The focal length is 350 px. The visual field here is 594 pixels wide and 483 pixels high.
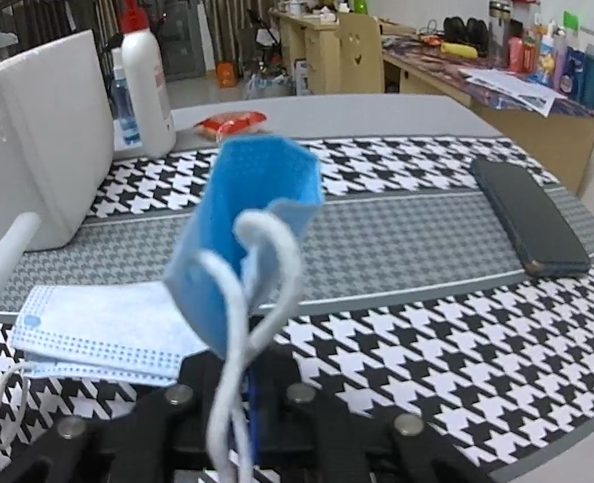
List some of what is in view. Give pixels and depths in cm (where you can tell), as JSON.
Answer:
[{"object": "dark phone", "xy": [529, 218], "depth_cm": 26.1}, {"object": "blue face mask", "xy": [243, 241]}]

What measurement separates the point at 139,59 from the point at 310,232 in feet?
0.80

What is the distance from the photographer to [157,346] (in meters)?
0.12

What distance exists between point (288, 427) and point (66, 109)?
30.4cm

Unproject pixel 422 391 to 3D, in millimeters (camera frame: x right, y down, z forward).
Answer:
(69, 79, 167)

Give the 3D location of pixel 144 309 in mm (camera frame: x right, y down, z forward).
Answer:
(-58, 27, 124)

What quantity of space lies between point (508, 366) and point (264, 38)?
3.22 metres

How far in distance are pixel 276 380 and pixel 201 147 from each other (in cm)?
34.5

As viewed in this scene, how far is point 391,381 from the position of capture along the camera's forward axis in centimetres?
17.3

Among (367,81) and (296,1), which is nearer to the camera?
(367,81)

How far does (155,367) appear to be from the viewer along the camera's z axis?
0.11 m

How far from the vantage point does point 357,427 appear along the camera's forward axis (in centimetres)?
7.0

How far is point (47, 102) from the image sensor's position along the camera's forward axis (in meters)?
0.21

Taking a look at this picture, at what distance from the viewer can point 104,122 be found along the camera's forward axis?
0.33 meters

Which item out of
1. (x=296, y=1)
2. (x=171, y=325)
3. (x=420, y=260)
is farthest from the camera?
(x=296, y=1)

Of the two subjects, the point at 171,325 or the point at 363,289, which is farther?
the point at 363,289

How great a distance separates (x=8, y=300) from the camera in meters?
0.20

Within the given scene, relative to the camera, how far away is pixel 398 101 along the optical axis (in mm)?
512
